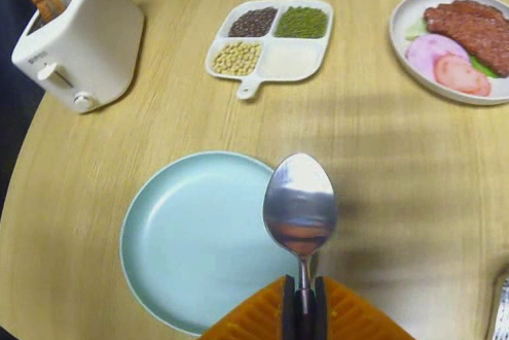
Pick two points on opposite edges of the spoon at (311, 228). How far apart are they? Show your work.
Actual span: about 2.9 cm
Opposite edges: (278, 243), (336, 218)
Span in the image = sqrt((336 - 278)^2 + (243 - 218)^2) = 63 px
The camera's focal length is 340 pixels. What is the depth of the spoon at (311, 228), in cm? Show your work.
Distance from the camera = focal length * actual span / span in the image = 340 * 2.9 / 63 = 15.7 cm
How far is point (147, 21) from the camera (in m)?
0.576
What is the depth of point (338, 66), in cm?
42.1
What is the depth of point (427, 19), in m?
0.404
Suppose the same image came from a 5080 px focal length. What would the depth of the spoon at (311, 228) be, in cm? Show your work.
Distance from the camera = focal length * actual span / span in the image = 5080 * 2.9 / 63 = 233.8 cm
